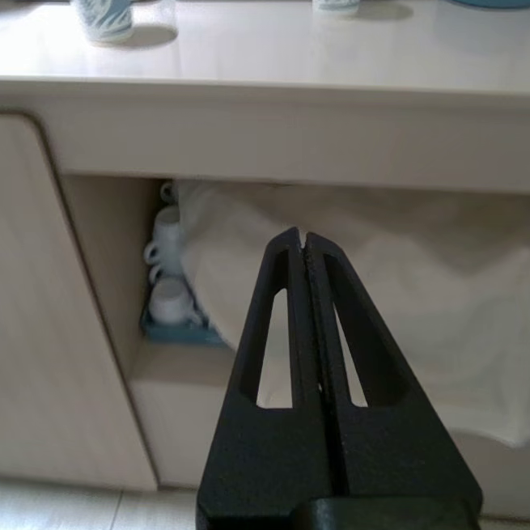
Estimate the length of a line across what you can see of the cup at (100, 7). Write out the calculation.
True size ≈ 5.5 cm
Edge pixels: (75, 9), (130, 5)
Size in the image = √((130 - 75)² + (9 - 5)²) = 55 px
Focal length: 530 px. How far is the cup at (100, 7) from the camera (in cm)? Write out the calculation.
Depth = focal length × true size / size in the image = 530 × 5.5 / 55 = 53.0 cm
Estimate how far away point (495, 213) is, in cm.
78.8
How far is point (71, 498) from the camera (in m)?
1.089
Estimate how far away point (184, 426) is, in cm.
90.6
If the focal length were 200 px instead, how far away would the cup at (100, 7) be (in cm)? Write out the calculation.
Depth = focal length × true size / size in the image = 200 × 5.5 / 55 = 20.0 cm
